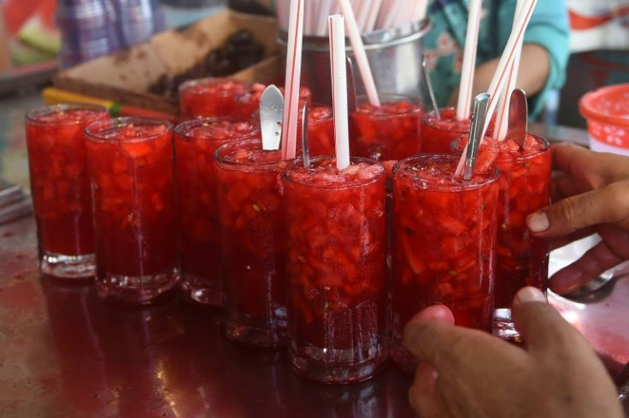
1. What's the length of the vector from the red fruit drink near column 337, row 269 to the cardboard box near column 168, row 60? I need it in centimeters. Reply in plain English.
Taking depth into account, the red fruit drink near column 337, row 269 and the cardboard box near column 168, row 60 are 81.1 centimetres apart.
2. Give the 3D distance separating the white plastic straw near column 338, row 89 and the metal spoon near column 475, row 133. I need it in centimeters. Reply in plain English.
Between the white plastic straw near column 338, row 89 and the metal spoon near column 475, row 133, the distance is 8.7 centimetres.
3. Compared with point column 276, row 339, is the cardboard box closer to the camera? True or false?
false
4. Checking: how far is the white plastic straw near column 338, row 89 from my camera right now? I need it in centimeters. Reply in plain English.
The white plastic straw near column 338, row 89 lies at roughly 68.7 centimetres from the camera.
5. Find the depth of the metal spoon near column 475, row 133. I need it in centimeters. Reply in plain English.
The estimated depth of the metal spoon near column 475, row 133 from the camera is 68.6 centimetres.
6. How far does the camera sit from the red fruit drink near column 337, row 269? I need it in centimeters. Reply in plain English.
From where the picture was taken, the red fruit drink near column 337, row 269 is about 71.2 centimetres away.
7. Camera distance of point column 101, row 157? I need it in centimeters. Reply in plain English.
Measured from the camera, point column 101, row 157 is 82.2 centimetres away.
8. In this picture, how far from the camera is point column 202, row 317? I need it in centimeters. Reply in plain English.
The distance between the camera and point column 202, row 317 comes out to 84.0 centimetres.
